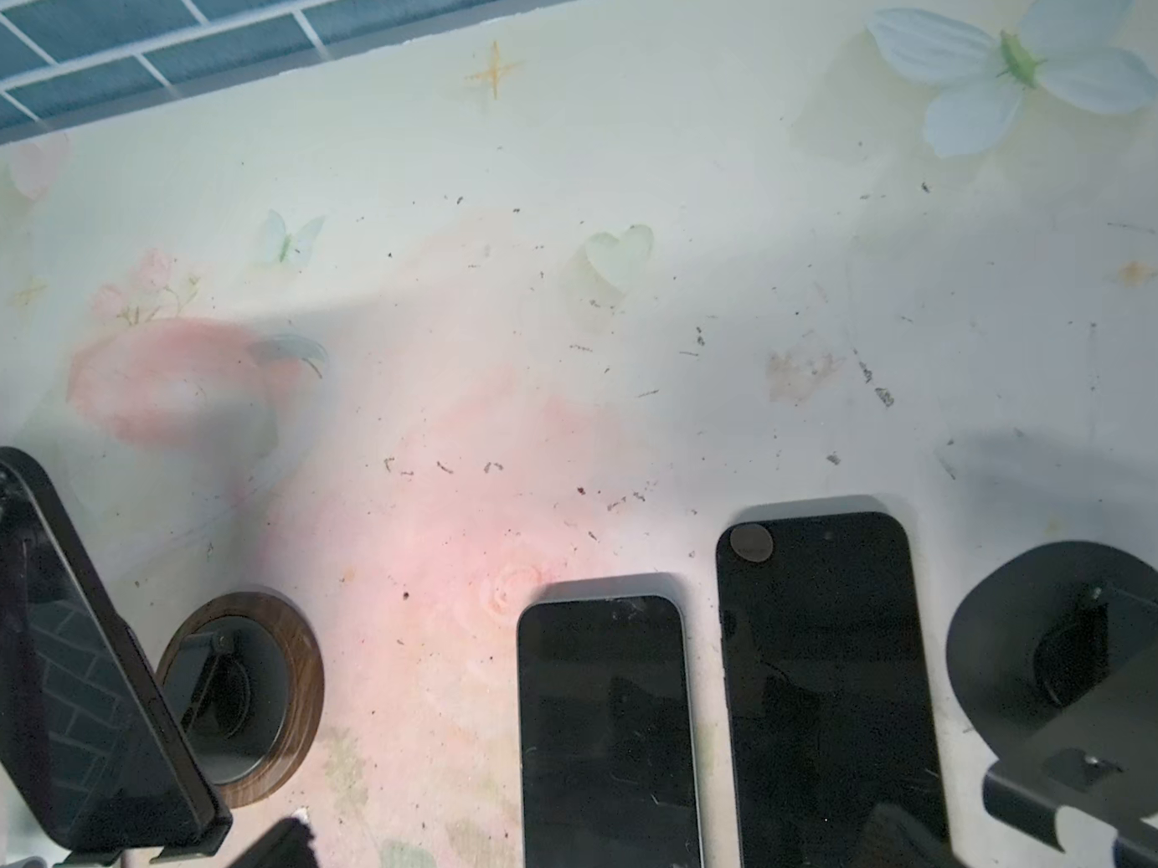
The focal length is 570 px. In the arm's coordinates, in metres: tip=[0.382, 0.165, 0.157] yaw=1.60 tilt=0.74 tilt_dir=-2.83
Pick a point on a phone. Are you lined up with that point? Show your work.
Phone: at (23, 644)
Where the gripper would land if lowered vertically: (661, 738)
Offset right in the picture: about -0.202 m
Offset up in the picture: about 0.035 m
Picture right, in the arm's axes = (cos(yaw), sin(yaw)) = (cos(1.60), sin(1.60)) = (-0.029, 1.000)
Picture up, in the arm's axes = (-sin(yaw), cos(yaw)) = (-1.000, -0.029)
Move = offset right * picture right + offset up * picture up = -0.202 * (-0.029, 1.000) + 0.035 * (-1.000, -0.029) = (-0.029, -0.203) m
Target = tip + move = (0.382, 0.165) + (-0.029, -0.203) = (0.353, -0.038) m
Distance to move = sqrt((-0.029)^2 + (-0.203)^2) = 0.205 m
Lined up (within 0.02 m)? 0.205 >= 0.02, so no
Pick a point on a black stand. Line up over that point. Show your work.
Black stand: at (1155, 716)
Where the gripper would land if lowered vertically: (661, 738)
Offset right in the picture: about 0.133 m
Offset up in the picture: about 0.013 m
Picture right, in the arm's axes = (cos(yaw), sin(yaw)) = (cos(1.60), sin(1.60)) = (-0.029, 1.000)
Picture up, in the arm's axes = (-sin(yaw), cos(yaw)) = (-1.000, -0.029)
Move = offset right * picture right + offset up * picture up = 0.133 * (-0.029, 1.000) + 0.013 * (-1.000, -0.029) = (-0.017, 0.133) m
Target = tip + move = (0.382, 0.165) + (-0.017, 0.133) = (0.365, 0.298) m
Distance to move = sqrt((-0.017)^2 + 0.133^2) = 0.134 m
Lined up before moving (within 0.02 m)? 0.134 >= 0.02, so no
